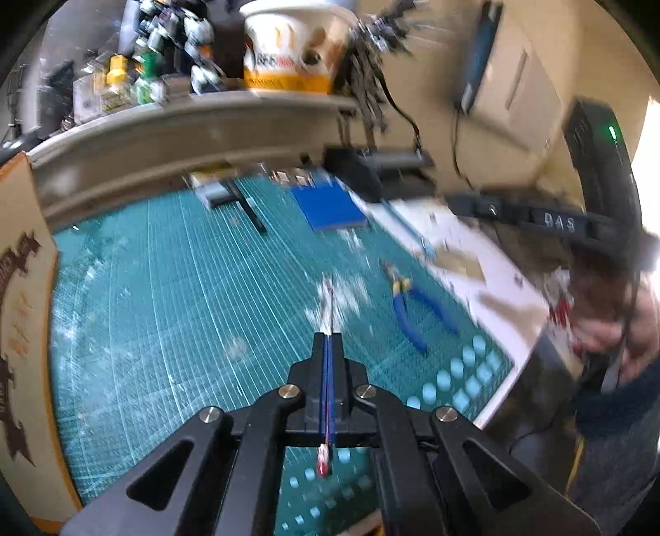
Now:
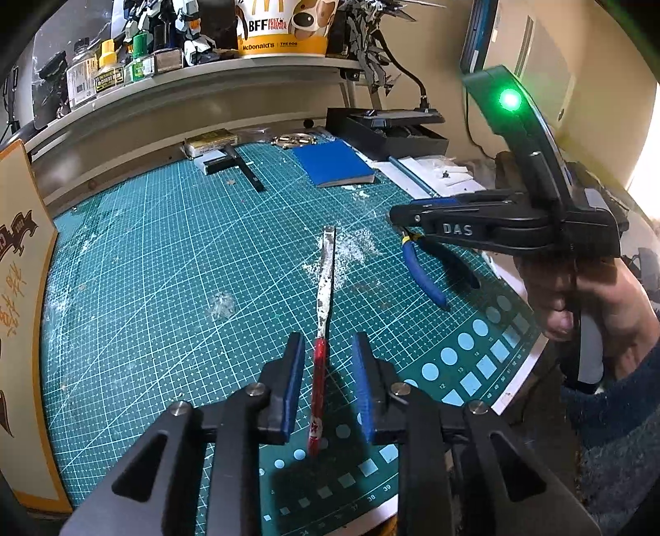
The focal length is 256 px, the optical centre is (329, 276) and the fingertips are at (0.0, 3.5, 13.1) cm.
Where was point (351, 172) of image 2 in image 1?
[346, 216]
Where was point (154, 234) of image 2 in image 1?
[161, 268]
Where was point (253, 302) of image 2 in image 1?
[263, 344]
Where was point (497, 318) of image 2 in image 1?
[472, 358]
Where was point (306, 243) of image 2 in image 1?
[305, 288]
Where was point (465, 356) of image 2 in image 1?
[442, 390]
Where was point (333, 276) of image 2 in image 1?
[332, 322]
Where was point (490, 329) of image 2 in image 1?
[465, 367]
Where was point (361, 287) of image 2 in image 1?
[355, 331]
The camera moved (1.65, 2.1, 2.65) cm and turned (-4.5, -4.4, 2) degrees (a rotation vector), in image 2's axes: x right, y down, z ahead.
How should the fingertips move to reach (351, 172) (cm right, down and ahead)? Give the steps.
In image 1: (346, 216)
Lens distortion: too large to triangulate
Depth by eye ~ 27.9 cm
Right of the camera ~ 2.6 cm
Down from the camera ~ -12.2 cm
From the fingertips = (right, down, depth) - fingertips = (2.6, -12.2, 27.9) - (0.0, 3.5, 13.1) = (2.6, -15.7, 14.8) cm
Would the fingertips close on that exact spot? no
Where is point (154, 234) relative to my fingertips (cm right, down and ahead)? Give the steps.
In image 1: (161, 268)
Lens distortion: too large to triangulate
Depth by eye ~ 19.9 cm
Right of the camera ~ -16.7 cm
Down from the camera ~ -4.0 cm
From the fingertips = (right, down, depth) - fingertips = (-16.7, -4.0, 19.9) - (0.0, 3.5, 13.1) = (-16.7, -7.5, 6.8) cm
Would the fingertips close on that exact spot? no
